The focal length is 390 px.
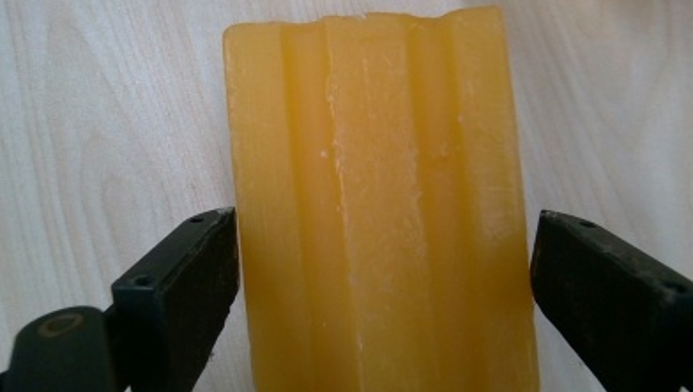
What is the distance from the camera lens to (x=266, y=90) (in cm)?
8.2

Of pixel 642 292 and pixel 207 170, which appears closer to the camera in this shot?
pixel 642 292

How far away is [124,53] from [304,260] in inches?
3.67

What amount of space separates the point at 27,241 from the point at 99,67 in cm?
5.9

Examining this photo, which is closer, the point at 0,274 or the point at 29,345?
the point at 29,345

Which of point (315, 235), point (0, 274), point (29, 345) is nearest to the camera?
point (29, 345)

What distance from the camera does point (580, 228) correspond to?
78 millimetres

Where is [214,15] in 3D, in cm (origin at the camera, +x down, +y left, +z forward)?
(-5.7, 4.2, 12.2)

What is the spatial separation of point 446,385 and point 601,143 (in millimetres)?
99

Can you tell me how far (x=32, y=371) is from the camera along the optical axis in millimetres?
50

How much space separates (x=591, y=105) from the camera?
0.421ft

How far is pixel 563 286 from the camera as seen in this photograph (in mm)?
80

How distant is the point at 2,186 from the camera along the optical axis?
0.118m

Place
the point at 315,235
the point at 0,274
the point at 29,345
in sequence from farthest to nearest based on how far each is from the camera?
the point at 0,274
the point at 315,235
the point at 29,345

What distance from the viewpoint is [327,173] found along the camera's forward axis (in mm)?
80

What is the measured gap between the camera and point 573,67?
5.04 inches

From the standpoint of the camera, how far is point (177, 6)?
12.1 centimetres

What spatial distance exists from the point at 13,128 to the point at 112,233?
44 mm

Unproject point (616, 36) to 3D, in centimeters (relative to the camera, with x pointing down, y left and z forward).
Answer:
(-5.4, -9.1, 12.9)

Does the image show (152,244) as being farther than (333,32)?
Yes

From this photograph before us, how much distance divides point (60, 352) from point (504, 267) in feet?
0.260

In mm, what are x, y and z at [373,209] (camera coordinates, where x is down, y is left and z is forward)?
(3, -6, 80)

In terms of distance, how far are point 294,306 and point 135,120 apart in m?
0.083
